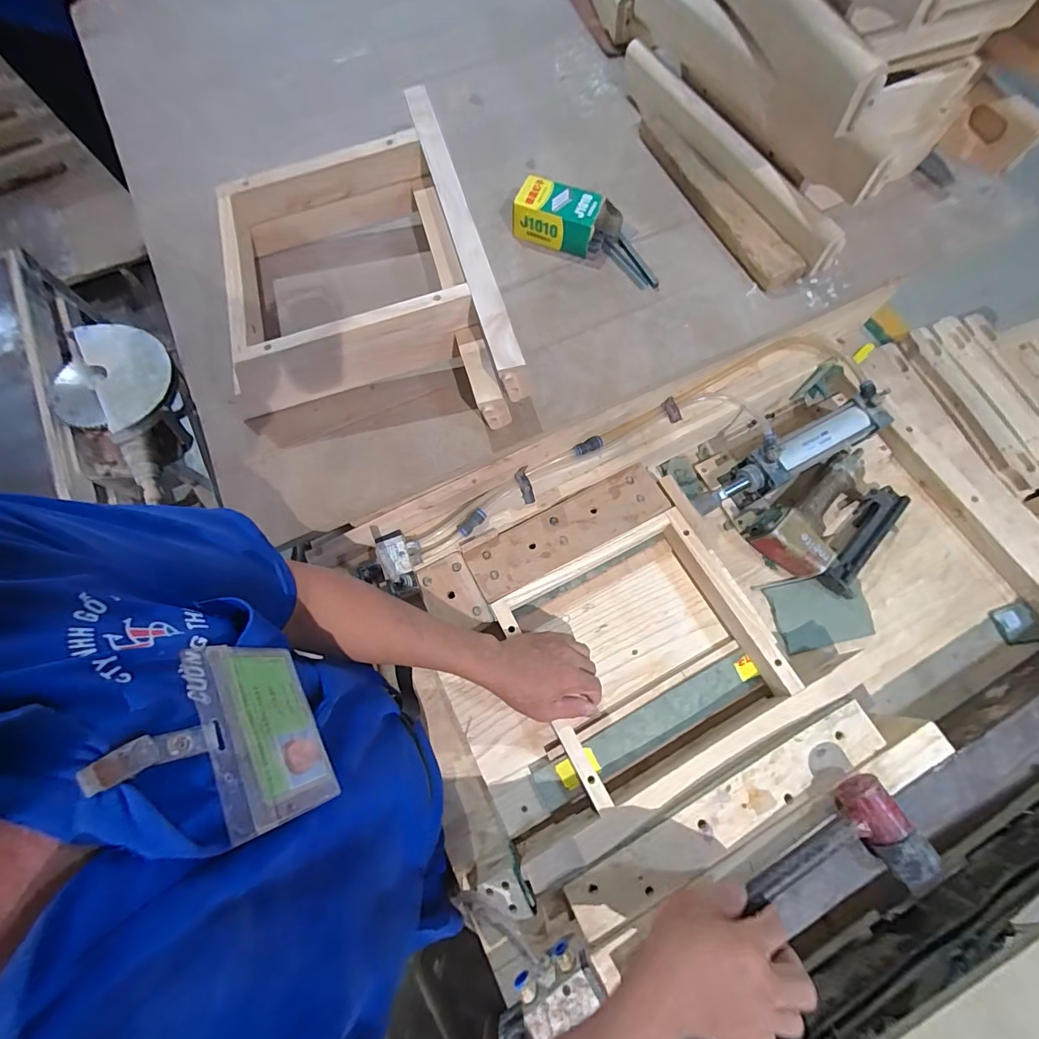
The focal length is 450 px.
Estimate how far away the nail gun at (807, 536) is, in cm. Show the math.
Edge pixels: (757, 552), (862, 450)
True span ≈ 21.6 cm
Span in the image = √((862 - 757)² + (552 - 450)²) = 146 px
Distance from the camera = focal length × true span / span in the image = 450 × 21.6 / 146 = 66.6 cm
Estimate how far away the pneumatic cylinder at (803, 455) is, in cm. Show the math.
Edge pixels: (695, 508), (882, 399)
True span ≈ 32.1 cm
Span in the image = √((882 - 695)² + (508 - 399)²) = 216 px
Distance from the camera = focal length × true span / span in the image = 450 × 32.1 / 216 = 66.9 cm
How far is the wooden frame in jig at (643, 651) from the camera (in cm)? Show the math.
Edge pixels: (486, 781), (770, 617)
True span ≈ 42.8 cm
Span in the image = √((770 - 486)² + (781 - 617)²) = 328 px
Distance from the camera = focal length × true span / span in the image = 450 × 42.8 / 328 = 58.7 cm
